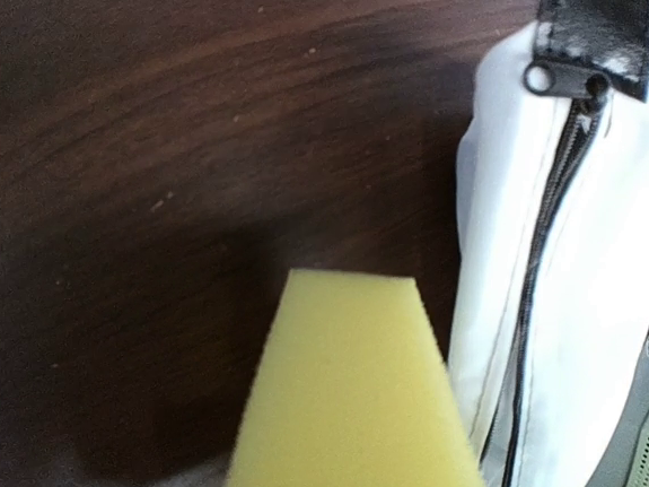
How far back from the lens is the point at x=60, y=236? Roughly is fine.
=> About 3 in
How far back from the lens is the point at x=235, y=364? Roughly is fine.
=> About 4 in
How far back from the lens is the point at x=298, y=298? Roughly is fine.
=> About 3 in
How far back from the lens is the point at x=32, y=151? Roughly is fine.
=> About 3 in
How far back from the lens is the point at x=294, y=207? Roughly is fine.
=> About 5 in
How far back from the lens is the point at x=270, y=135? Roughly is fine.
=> About 4 in
